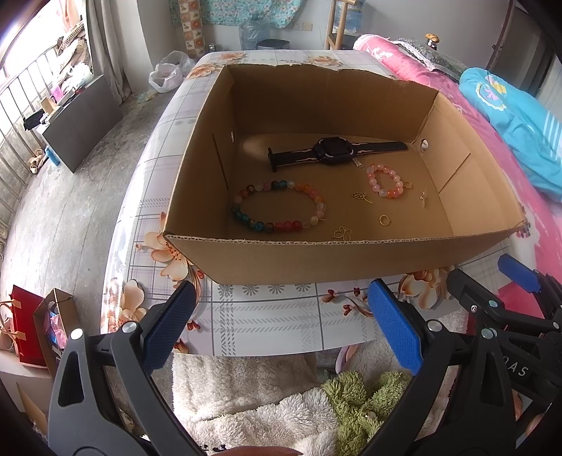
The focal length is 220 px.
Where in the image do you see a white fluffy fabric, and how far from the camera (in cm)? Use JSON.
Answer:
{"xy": [245, 392], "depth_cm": 17.6}

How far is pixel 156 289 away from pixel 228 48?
7.140 ft

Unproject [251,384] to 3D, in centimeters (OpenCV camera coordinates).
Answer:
(-3.4, 17.5, 18.4)

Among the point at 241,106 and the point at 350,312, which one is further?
the point at 241,106

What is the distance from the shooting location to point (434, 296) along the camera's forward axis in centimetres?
19.0

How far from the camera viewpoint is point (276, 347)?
0.170 metres

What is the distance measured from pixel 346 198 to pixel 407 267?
10.9 cm

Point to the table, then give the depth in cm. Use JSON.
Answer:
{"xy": [266, 322], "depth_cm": 18.1}

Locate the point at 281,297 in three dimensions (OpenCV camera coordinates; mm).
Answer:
(-1, 69, 192)

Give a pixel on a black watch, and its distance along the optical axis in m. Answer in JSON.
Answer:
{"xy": [330, 152], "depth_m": 0.259}

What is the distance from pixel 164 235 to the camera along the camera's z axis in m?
0.096

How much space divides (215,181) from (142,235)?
117 mm

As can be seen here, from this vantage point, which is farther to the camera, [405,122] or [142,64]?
[142,64]

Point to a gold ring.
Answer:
(383, 219)

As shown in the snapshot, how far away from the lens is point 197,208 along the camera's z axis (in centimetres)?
14.1

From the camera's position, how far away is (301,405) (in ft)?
0.470

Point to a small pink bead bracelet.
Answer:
(384, 180)

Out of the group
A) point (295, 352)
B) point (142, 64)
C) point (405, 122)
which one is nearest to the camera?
point (295, 352)

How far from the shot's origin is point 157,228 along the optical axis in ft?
0.707

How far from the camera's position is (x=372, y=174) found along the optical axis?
0.254 meters

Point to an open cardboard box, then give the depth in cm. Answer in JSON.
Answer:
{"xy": [316, 255], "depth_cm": 11.3}

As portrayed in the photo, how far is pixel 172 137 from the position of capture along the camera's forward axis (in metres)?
0.290

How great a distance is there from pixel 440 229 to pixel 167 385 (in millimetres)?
789
